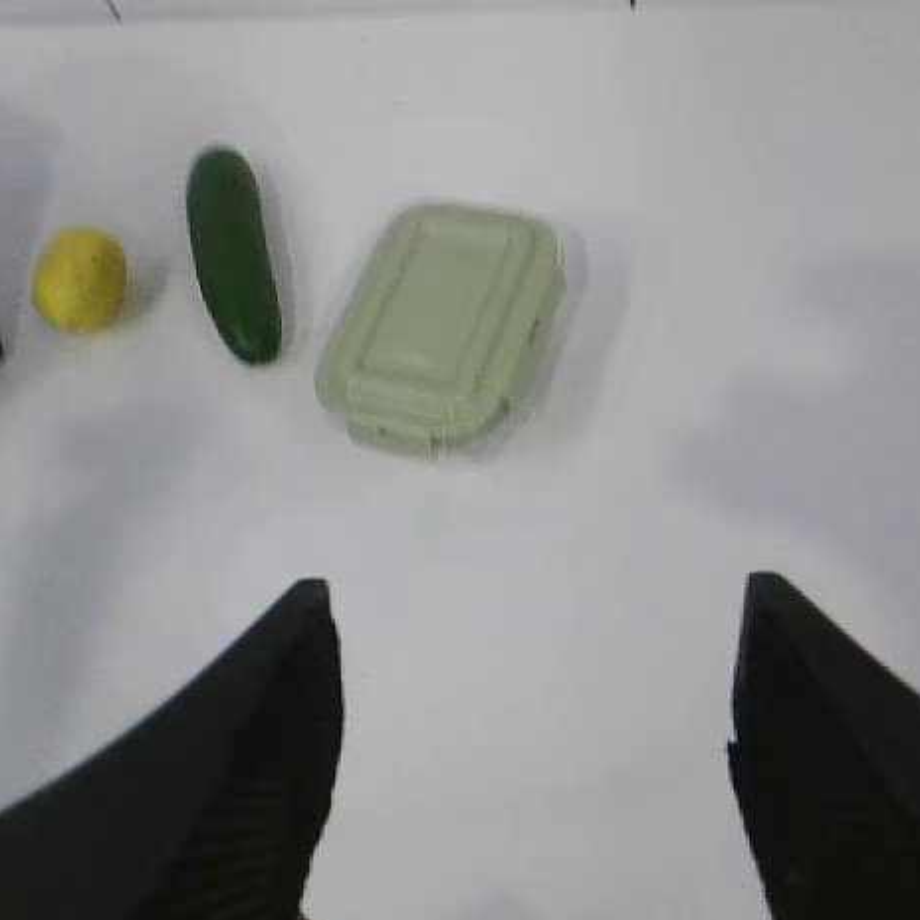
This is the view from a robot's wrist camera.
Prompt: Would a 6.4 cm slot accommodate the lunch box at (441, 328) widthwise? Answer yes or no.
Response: No

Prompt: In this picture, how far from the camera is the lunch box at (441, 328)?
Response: Around 49.2 cm.

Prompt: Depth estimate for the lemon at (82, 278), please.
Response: The lemon at (82, 278) sits about 57.1 cm away.

